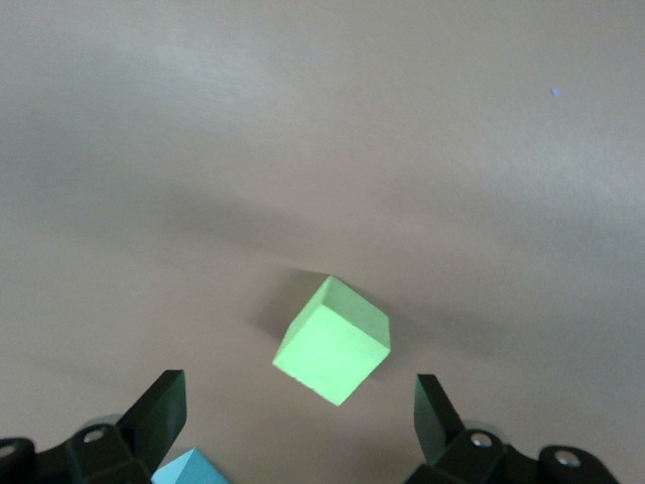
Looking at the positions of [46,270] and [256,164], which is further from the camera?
[46,270]

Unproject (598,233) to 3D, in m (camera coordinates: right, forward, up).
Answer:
(0.202, 0.287, 0.010)

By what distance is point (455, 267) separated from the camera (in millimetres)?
306

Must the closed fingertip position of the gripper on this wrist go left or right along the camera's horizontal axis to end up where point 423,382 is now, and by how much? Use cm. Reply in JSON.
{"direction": "right", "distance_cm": 4.6}

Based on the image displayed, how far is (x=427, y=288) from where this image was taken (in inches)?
12.35

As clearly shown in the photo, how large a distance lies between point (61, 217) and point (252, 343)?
7.72 inches

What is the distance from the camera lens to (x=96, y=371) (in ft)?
1.221

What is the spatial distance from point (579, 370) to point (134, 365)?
0.392 m

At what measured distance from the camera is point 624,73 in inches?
10.15

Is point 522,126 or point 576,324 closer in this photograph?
point 522,126

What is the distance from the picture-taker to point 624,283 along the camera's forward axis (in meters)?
0.295

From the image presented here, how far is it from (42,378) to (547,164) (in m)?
0.488

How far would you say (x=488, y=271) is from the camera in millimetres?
304

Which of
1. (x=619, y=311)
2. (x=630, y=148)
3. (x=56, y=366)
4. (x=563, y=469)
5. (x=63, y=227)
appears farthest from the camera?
(x=56, y=366)

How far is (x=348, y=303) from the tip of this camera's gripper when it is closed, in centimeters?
13.3

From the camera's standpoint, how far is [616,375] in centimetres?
31.6

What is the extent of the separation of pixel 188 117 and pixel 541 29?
0.837 feet

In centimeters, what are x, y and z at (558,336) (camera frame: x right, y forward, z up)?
(18.8, 31.2, -7.2)

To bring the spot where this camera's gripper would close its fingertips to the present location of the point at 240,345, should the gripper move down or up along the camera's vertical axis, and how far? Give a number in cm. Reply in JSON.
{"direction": "down", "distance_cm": 2.6}

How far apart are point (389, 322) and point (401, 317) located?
0.036 ft

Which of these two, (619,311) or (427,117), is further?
(619,311)

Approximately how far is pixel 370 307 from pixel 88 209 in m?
0.250

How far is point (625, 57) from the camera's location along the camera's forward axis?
0.838 feet

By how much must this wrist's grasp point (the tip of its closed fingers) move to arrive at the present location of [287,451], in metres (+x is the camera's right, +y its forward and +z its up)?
(-0.026, 0.208, -0.134)

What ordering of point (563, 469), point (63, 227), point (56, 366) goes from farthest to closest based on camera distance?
1. point (56, 366)
2. point (63, 227)
3. point (563, 469)

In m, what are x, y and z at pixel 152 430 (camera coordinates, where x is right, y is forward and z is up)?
(-0.055, 0.123, -0.058)

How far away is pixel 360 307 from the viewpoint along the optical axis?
0.991ft
